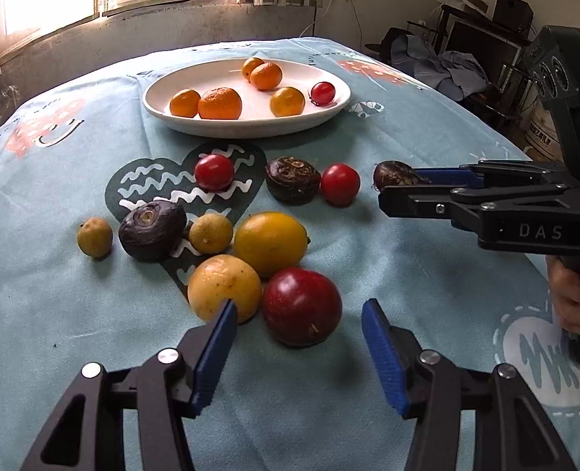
distance from point <175, 341> to the small yellow-green fruit seen at <95, 236>	3.5 in.
camera depth of the red plum-like fruit seen at <301, 305>	4.8 in.
viewer distance to the small yellow-green fruit seen at <95, 236>	5.9 in.
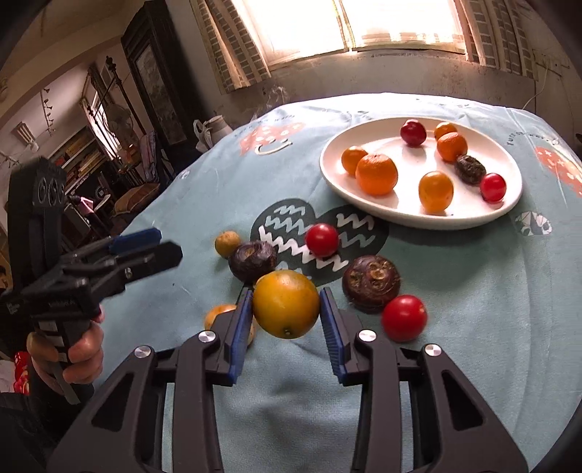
distance from the red tomato seen at <321, 239> to the white plate seen at <411, 218>	3.0 in.
camera depth of the white plate seen at <411, 218>	5.9 in.
viewer distance to point <118, 273>	3.8 in.
